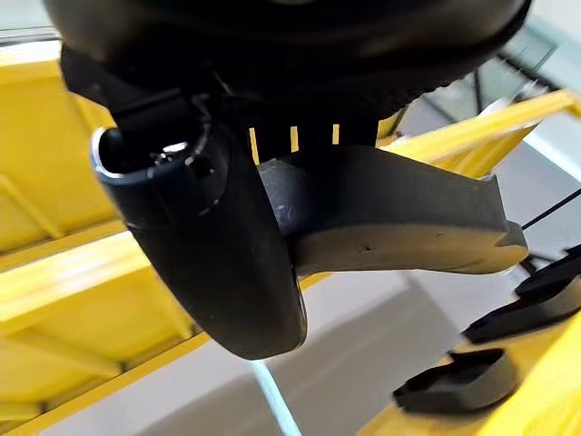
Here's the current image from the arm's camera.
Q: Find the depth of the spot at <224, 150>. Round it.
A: 6 cm
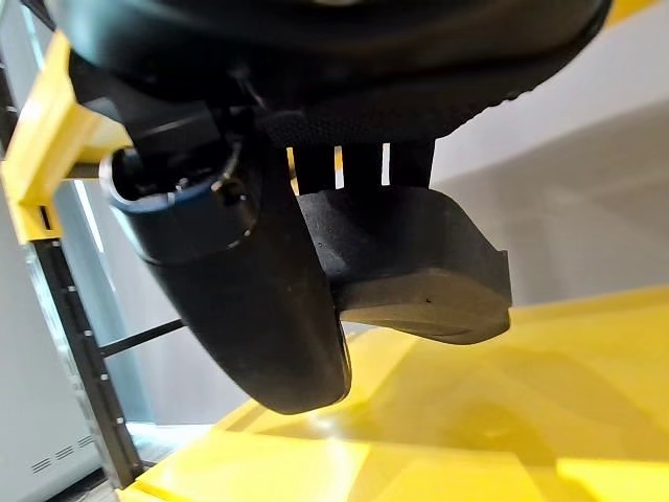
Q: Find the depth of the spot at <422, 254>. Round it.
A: 9 cm
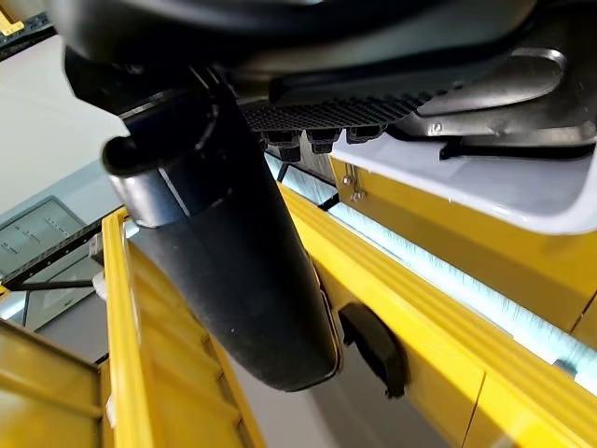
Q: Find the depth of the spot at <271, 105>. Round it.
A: 6 cm
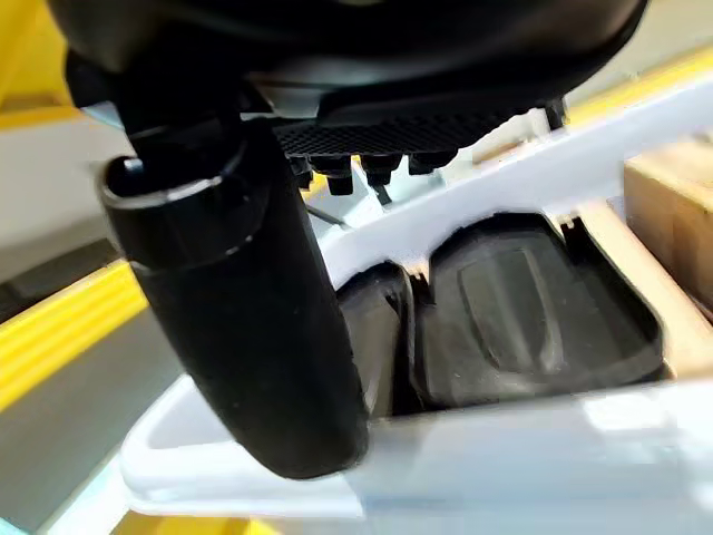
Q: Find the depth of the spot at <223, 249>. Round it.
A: 6 cm
